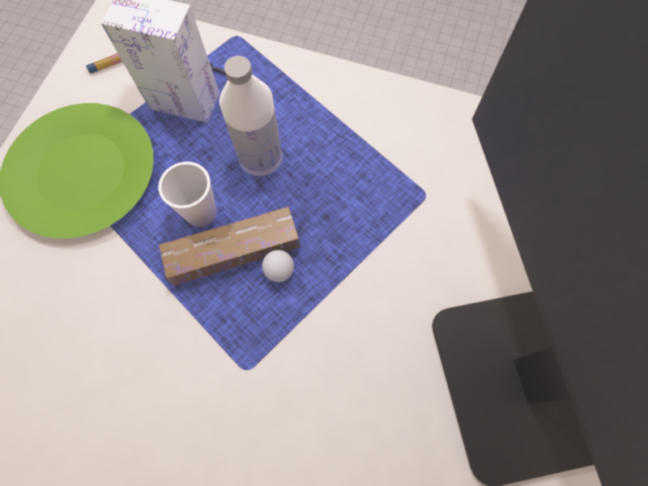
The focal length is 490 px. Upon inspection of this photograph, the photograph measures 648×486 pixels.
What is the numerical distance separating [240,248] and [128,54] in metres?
0.300

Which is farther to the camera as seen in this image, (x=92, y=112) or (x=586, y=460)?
(x=92, y=112)

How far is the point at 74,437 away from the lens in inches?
24.34

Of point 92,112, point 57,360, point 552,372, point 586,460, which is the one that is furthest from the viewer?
point 92,112

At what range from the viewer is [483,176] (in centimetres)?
73.8

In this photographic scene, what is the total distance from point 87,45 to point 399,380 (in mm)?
737

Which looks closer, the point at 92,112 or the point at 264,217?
the point at 264,217

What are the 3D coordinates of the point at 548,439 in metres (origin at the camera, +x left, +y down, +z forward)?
(-0.275, 0.240, 0.602)

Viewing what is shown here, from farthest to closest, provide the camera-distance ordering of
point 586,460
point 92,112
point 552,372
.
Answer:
point 92,112 → point 586,460 → point 552,372

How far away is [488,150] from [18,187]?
0.659m

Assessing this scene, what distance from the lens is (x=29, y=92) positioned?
6.344 ft

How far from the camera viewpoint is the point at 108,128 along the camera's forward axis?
763 millimetres

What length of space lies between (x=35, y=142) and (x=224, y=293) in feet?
1.263

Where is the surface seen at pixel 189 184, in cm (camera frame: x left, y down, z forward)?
(18.9, -8.2, 69.0)

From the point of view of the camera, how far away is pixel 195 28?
65.6cm

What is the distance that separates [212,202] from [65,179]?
0.808ft

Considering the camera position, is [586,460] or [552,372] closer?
[552,372]

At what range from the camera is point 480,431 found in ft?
1.990

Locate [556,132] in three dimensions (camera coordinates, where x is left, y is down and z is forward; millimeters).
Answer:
(-200, -95, 423)

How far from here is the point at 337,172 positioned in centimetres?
74.2

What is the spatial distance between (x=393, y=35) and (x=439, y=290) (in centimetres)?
162.2

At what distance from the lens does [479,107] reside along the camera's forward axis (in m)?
0.572

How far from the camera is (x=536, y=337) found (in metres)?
0.645
